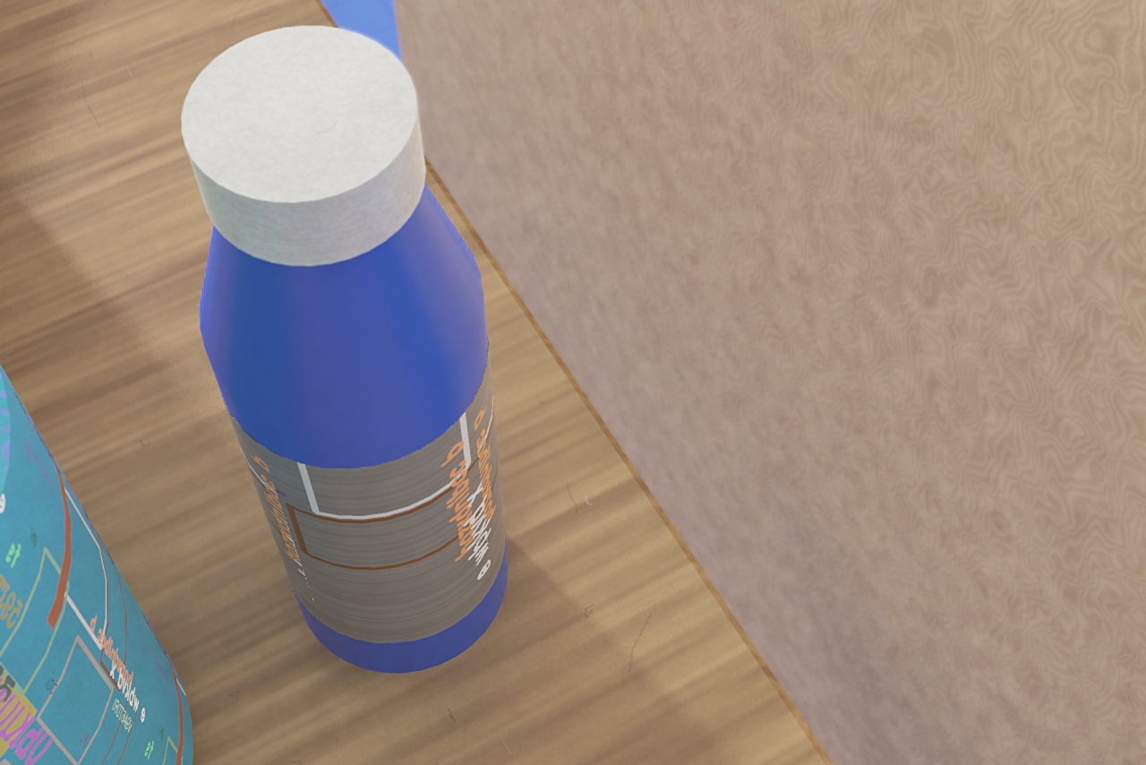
How far away from the viewer does the bottle near x=349, y=345 sit? A rough figure will do.
=> Around 213 mm
How far away from the viewer does the spot at pixel x=414, y=253 sit? A rough figure will do.
=> Around 212 mm
How far away from the viewer does the spot at pixel x=231, y=178 sit? A rough figure will do.
=> Around 192 mm
How far away from the viewer does the spot at pixel x=312, y=157 sit? A rough figure will do.
=> Around 194 mm
How far away from the viewer does the spot at pixel x=761, y=237 sit? A rough figure will do.
=> Around 800 mm
